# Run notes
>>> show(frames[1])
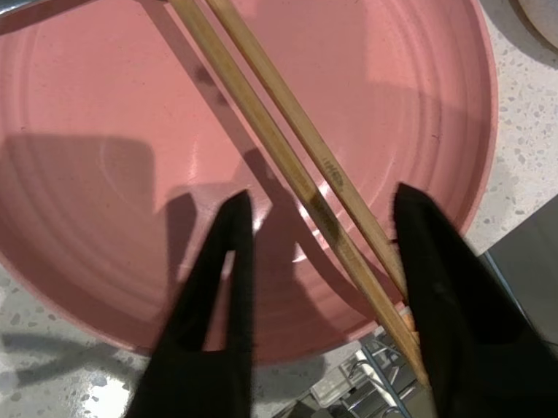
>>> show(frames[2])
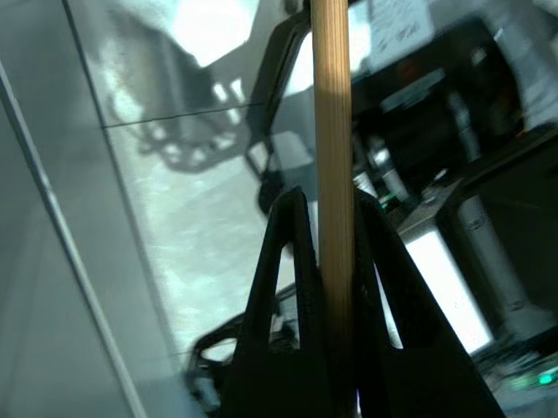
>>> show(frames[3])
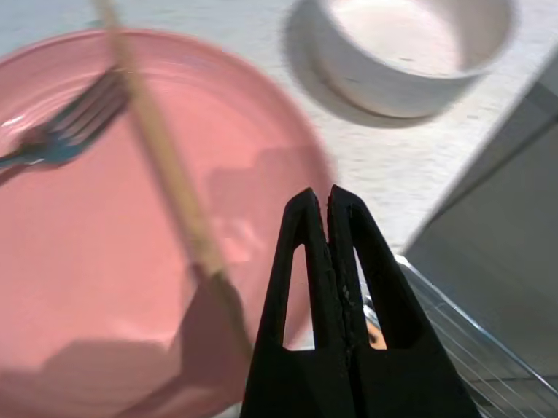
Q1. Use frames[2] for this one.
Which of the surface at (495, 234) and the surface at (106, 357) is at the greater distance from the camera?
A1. The surface at (106, 357).

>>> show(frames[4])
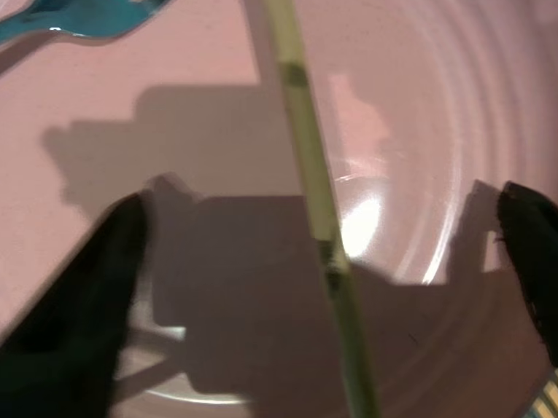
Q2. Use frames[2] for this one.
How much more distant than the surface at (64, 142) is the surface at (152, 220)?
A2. 43.1 cm.

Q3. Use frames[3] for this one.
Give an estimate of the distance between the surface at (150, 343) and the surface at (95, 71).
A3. 16.6 cm.

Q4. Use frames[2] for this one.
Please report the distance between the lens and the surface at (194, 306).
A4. 120.7 cm.

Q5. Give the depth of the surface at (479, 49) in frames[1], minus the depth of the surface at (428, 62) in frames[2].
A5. -51.7 cm.

